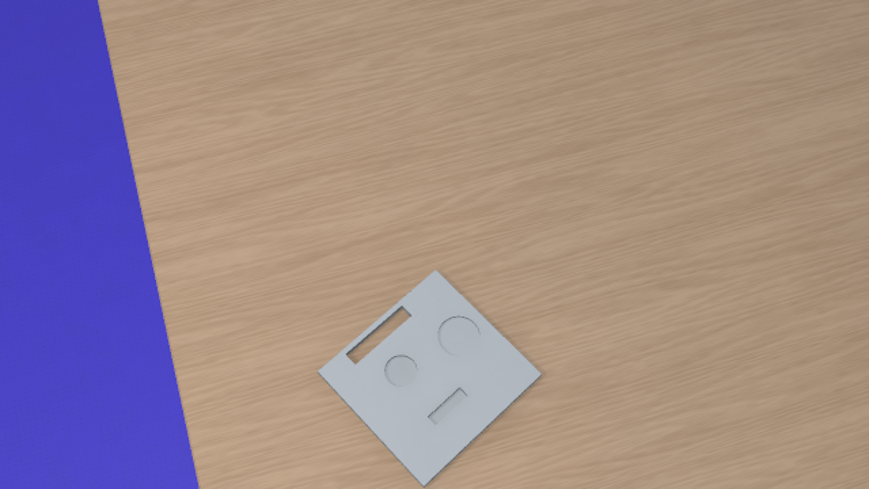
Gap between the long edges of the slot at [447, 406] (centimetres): 1.1
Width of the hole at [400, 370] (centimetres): 3.2
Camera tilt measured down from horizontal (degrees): 65
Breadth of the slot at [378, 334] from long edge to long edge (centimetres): 1.5
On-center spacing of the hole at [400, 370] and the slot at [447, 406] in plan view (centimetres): 5.6
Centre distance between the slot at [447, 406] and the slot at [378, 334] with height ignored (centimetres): 9.7
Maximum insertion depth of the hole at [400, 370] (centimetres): 0.4
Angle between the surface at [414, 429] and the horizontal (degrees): 0
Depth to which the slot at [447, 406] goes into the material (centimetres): 0.5
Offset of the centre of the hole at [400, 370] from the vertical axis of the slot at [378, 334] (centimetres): 4.2
